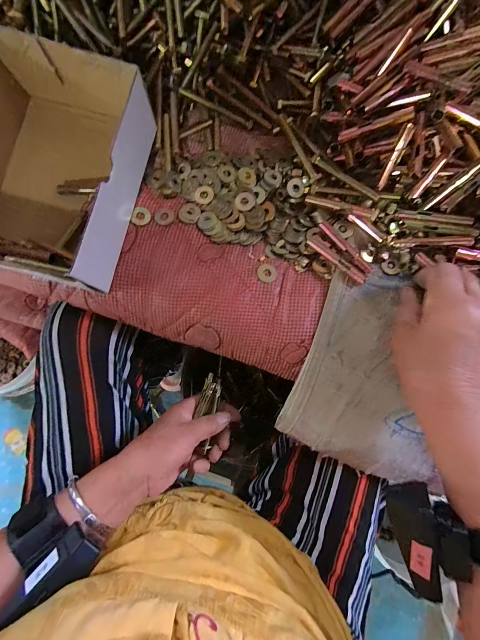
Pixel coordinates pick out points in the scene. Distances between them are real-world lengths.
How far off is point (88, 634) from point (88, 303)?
0.245m

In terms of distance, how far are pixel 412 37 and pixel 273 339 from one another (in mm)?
312

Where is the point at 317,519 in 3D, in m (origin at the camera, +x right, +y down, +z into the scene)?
(0.082, 0.210, 0.321)

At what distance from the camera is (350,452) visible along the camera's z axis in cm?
30.2

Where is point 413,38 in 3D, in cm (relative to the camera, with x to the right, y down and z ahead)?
(16.4, -26.5, 28.8)

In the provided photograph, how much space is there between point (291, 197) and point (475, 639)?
0.371m

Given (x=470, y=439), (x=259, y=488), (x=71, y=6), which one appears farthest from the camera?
(x=259, y=488)

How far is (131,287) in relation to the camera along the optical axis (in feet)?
0.960

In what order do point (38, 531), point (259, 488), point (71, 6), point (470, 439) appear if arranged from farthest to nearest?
1. point (259, 488)
2. point (71, 6)
3. point (38, 531)
4. point (470, 439)

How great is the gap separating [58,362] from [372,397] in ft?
1.037

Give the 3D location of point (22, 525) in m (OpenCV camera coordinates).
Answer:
(-0.171, 0.161, 0.240)

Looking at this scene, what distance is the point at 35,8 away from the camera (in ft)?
0.895

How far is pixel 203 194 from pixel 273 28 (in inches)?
8.20

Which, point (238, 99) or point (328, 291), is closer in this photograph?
point (328, 291)

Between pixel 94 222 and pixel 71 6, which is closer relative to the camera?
pixel 94 222

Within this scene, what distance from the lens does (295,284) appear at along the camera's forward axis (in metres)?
0.302

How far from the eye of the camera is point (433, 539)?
20.5 cm

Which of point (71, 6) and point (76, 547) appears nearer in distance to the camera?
point (76, 547)

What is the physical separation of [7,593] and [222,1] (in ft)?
1.728

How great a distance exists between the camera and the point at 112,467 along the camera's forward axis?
0.276 meters

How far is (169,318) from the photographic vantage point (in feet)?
0.994

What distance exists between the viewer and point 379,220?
0.996 feet

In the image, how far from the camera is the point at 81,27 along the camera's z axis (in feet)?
0.914
